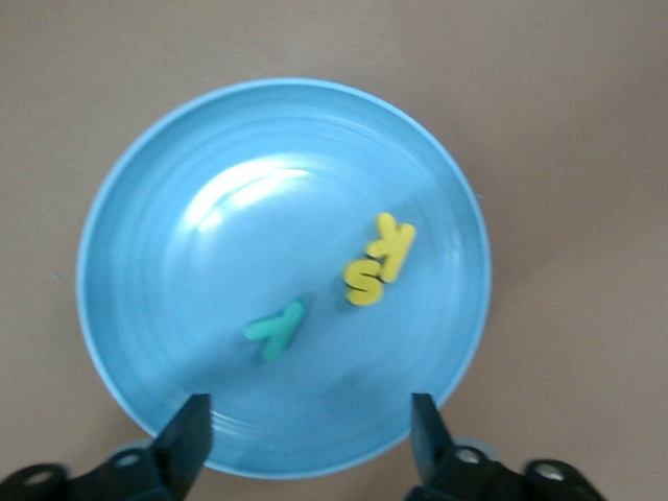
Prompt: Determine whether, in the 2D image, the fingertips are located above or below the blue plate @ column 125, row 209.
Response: The fingertips appear below the blue plate @ column 125, row 209 in the 2D image.

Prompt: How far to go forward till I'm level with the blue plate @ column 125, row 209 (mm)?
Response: 26 mm along the approach axis.

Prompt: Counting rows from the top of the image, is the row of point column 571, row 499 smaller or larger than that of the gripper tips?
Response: The row number is larger for point column 571, row 499.

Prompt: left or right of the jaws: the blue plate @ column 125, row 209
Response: Left, that's it.

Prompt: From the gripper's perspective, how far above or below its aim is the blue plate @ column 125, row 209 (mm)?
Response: Move 81 mm up.

